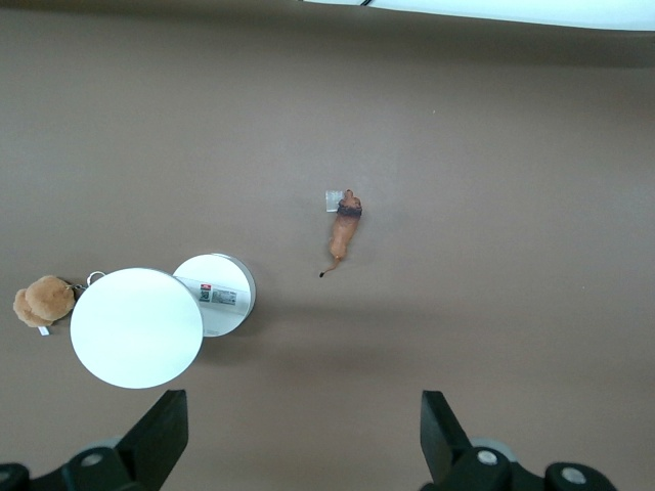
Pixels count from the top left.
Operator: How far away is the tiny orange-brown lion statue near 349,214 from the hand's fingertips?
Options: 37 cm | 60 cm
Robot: 37 cm
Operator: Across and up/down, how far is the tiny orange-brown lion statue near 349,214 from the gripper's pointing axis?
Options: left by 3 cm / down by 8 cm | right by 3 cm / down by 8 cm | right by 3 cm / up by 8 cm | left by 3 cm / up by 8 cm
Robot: right by 3 cm / up by 8 cm
